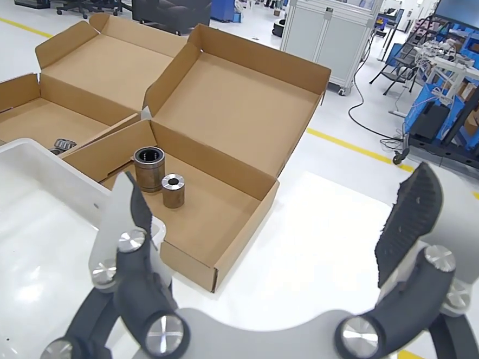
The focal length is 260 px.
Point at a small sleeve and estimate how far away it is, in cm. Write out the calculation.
Location: (173, 191)
Endpoints: (173, 173), (173, 208)
Apparent size = 208 − 173 = 35 px
Physical size ≈ 6.3 cm
Depth = focal length × physical size / apparent size = 260 × 6.3 / 35 = 46.8 cm
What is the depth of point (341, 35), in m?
2.764
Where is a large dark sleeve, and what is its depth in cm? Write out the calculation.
Location: (148, 168)
Endpoints: (149, 146), (149, 192)
Apparent size = 192 − 146 = 46 px
Physical size ≈ 8.4 cm
Depth = focal length × physical size / apparent size = 260 × 8.4 / 46 = 47.5 cm
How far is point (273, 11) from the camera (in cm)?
619.5
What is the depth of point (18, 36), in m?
2.229
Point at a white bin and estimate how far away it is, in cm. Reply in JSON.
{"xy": [0, 230], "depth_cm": 36.2}
